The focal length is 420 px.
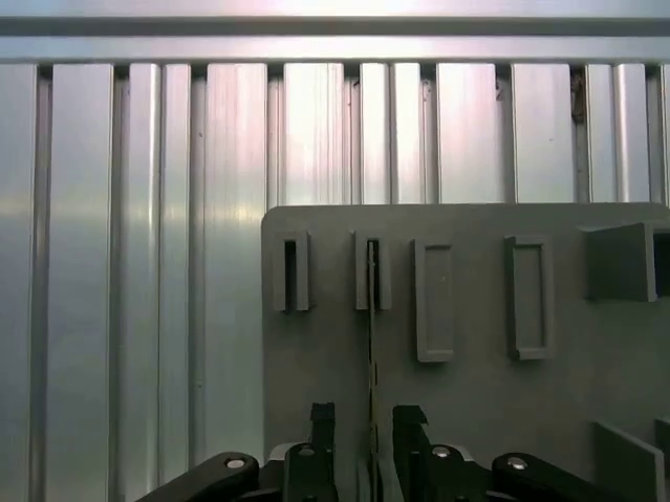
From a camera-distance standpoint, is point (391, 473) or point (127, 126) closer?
point (391, 473)

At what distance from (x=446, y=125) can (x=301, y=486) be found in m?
0.183

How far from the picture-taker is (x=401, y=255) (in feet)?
0.661

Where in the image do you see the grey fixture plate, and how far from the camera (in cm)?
(472, 420), 20.0 cm

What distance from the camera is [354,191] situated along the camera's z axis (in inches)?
8.43

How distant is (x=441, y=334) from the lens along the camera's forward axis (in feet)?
0.633

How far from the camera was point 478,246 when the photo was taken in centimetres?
20.3

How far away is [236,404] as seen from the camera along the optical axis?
0.674 ft

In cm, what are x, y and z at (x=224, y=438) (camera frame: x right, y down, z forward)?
(-5.5, 9.4, 20.5)

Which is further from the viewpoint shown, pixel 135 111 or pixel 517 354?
pixel 135 111

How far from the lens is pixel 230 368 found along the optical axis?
0.678ft

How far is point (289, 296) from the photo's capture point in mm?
186

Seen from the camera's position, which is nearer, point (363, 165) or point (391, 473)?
point (391, 473)

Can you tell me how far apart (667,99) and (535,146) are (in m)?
0.076

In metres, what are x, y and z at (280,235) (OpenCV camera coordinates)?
(-0.024, -0.007, 0.183)

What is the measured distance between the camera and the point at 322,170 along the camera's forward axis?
214mm

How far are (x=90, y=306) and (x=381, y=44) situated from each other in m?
0.201

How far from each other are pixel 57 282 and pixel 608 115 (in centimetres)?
29.8
